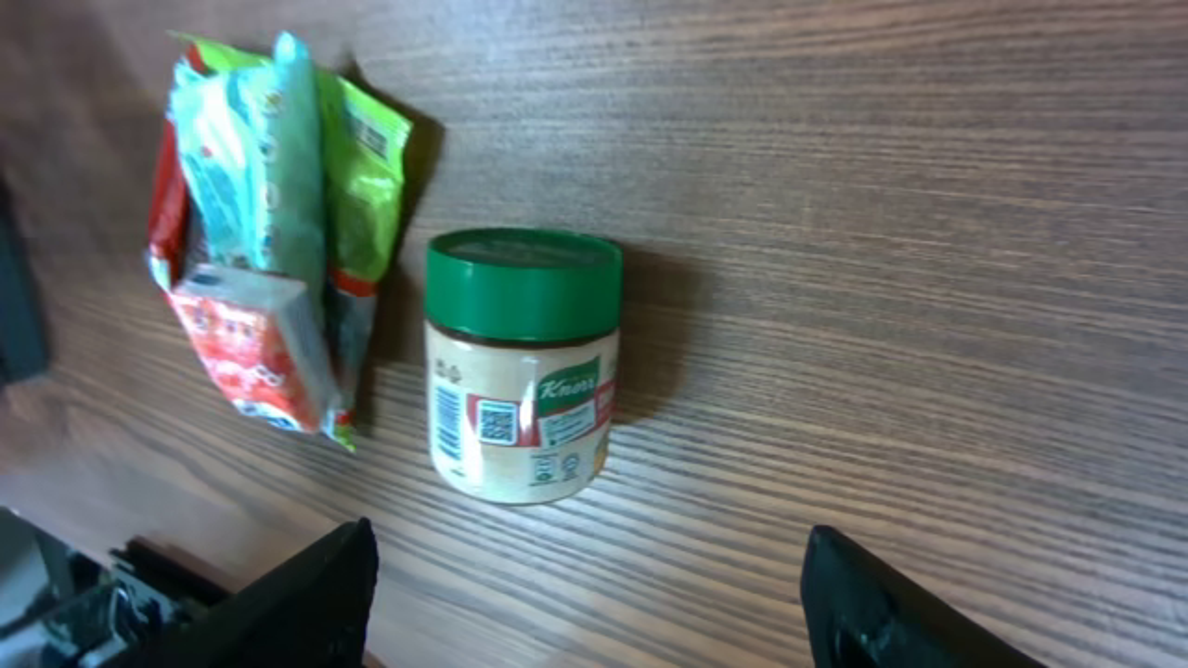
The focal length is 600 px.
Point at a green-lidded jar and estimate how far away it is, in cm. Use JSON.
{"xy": [522, 284], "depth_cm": 17.5}
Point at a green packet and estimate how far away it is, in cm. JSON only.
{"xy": [364, 128], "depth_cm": 25.5}
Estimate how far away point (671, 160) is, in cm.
20.7
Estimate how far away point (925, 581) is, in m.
0.204
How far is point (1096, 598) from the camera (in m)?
0.181
